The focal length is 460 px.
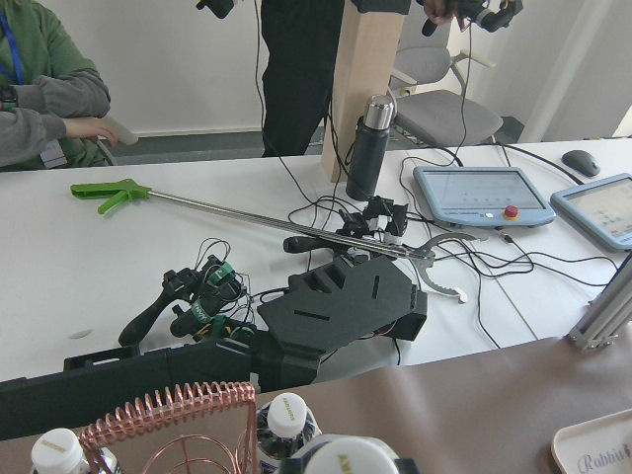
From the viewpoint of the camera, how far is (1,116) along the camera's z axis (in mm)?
1038

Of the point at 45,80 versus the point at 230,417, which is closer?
the point at 230,417

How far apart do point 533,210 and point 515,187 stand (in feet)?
0.321

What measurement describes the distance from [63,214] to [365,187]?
647 mm

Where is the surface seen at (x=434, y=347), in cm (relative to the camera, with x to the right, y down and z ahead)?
(20.9, 18.9, 80.9)

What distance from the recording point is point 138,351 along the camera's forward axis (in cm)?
68.9

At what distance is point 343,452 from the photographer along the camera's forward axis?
15.3cm

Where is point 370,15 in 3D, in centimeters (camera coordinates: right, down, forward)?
(10.1, -41.8, 85.4)

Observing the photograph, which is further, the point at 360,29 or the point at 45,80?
the point at 45,80

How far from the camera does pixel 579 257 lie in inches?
40.63

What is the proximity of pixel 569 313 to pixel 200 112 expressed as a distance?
6.578 feet

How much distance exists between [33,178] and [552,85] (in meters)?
2.506

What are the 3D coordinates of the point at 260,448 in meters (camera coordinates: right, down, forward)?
(-0.046, 0.172, 0.378)

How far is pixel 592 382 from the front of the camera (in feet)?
2.179

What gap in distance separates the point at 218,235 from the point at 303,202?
0.219 m

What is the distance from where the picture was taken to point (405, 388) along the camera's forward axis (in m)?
0.621

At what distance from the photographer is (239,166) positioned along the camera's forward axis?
3.720ft

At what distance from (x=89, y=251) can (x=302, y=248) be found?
40.6cm

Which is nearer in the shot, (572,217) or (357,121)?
(357,121)

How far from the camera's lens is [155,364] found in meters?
0.568

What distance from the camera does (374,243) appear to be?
89.8cm

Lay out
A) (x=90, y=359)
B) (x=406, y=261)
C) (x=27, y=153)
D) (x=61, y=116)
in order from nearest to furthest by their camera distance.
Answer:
(x=90, y=359)
(x=406, y=261)
(x=27, y=153)
(x=61, y=116)

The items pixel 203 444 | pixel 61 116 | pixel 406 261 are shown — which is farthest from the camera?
pixel 61 116
